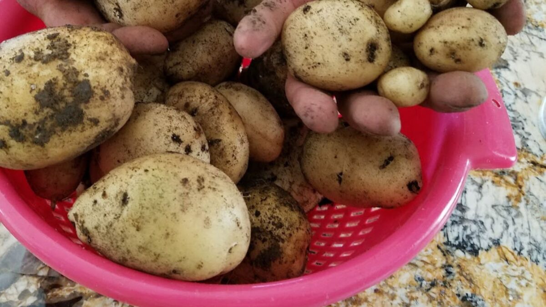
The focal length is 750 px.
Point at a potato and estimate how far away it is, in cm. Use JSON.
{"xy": [166, 217], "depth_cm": 36.9}
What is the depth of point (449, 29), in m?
0.404
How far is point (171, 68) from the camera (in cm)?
49.5
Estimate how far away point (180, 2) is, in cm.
45.5
